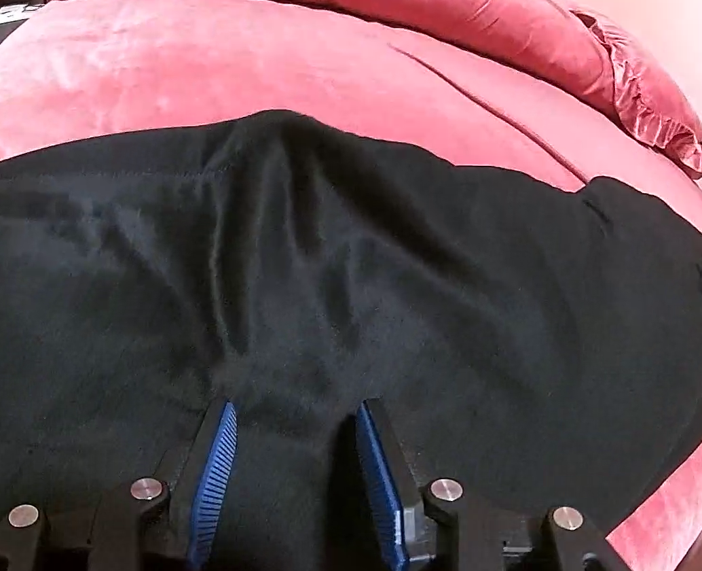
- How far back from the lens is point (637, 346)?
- 19.3cm, roughly.
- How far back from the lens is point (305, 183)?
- 18.7cm, roughly.
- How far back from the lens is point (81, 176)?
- 15.1cm, roughly.
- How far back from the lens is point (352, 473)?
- 11.8cm, roughly.
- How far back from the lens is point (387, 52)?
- 46.7cm, roughly.
